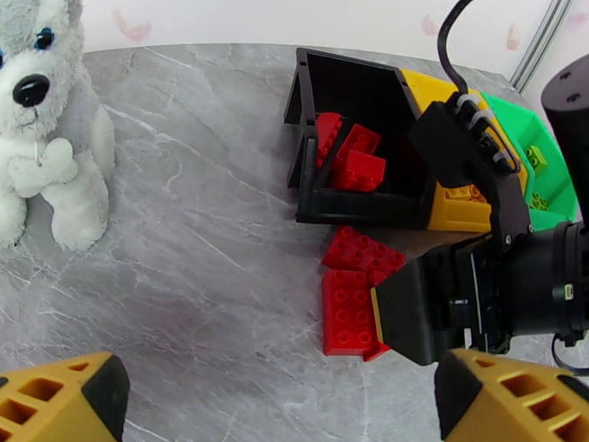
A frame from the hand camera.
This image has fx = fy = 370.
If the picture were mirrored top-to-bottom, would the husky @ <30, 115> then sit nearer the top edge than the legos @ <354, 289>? no
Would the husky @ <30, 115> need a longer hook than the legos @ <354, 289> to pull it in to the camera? no
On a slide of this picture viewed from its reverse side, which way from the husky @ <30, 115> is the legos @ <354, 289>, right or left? left
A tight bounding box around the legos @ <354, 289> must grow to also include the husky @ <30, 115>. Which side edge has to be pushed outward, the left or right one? left
